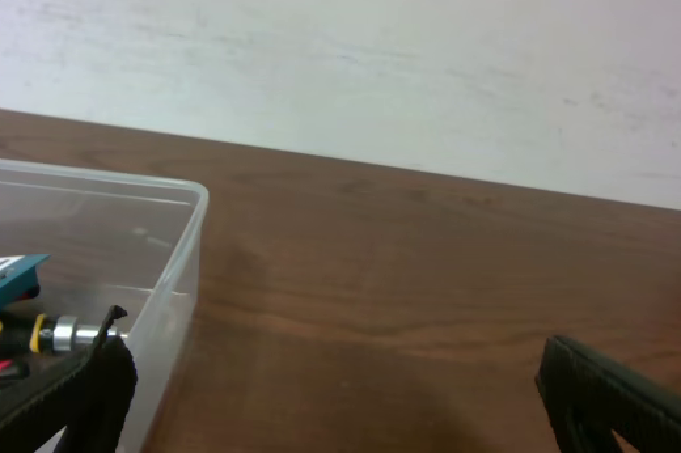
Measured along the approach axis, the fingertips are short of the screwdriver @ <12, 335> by 12.9 cm.
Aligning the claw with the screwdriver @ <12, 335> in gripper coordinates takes 19.6 cm left and 10.2 cm down.
